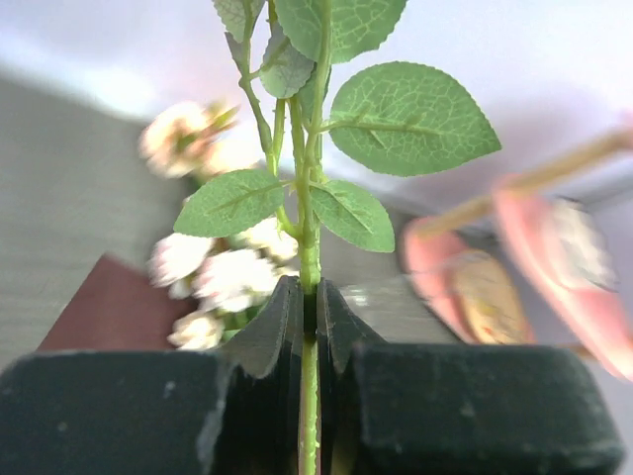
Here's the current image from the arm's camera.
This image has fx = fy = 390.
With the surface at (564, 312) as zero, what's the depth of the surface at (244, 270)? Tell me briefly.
-0.162 meters, approximately.
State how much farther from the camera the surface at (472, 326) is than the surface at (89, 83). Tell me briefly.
Looks like 0.196 meters.
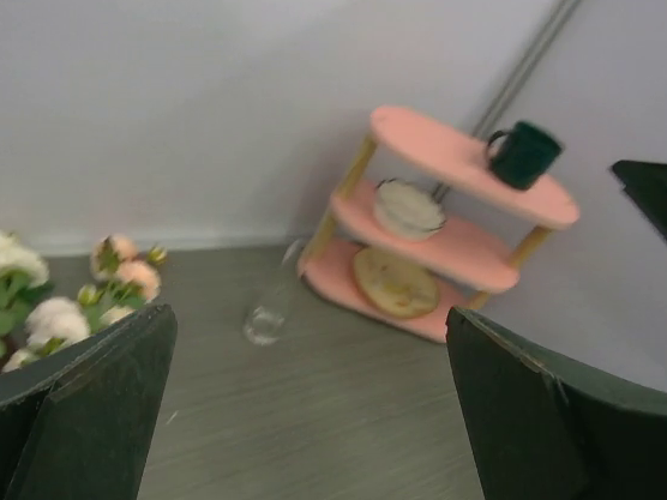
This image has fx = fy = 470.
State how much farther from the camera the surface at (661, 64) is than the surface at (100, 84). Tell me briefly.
Looks like 0.132 meters.
